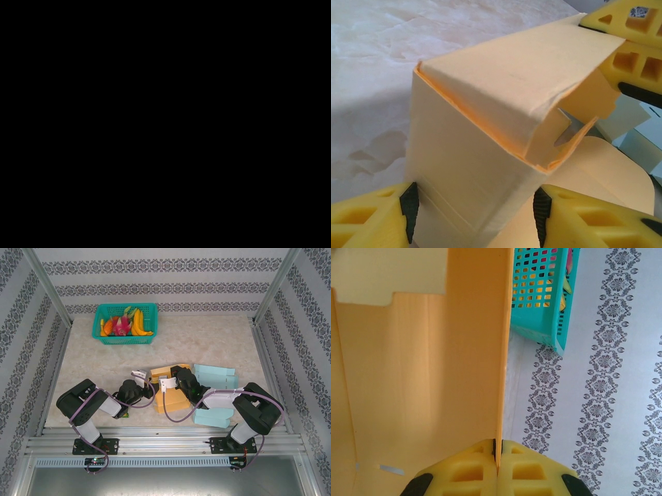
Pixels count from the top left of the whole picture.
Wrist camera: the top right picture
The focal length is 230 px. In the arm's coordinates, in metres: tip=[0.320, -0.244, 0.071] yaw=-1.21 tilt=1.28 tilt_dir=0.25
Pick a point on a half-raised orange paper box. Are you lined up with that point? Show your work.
Half-raised orange paper box: pixel (512, 81)
Spot straight below the gripper: (476, 194)
Gap right in the picture ≈ -0.012 m (measured in the arm's xy plane; from this camera angle, the point appears right of the landing spot)
Gap up in the picture ≈ 0.002 m
Picture right, in the arm's axes = (cos(yaw), sin(yaw)) = (cos(-1.21), sin(-1.21)) = (0.353, -0.936)
Picture up, in the arm's axes = (-sin(yaw), cos(yaw)) = (0.936, 0.353)
Move = gap right × picture right + gap up × picture up = -0.012 × (0.353, -0.936) + 0.002 × (0.936, 0.353) = (-0.002, 0.012) m
Target = tip + move = (0.320, -0.244) + (-0.002, 0.012) = (0.318, -0.232) m
Distance to move = √((-0.002)² + 0.012²) = 0.012 m
Lined up (within 0.02 m)? 0.012 < 0.02, so yes
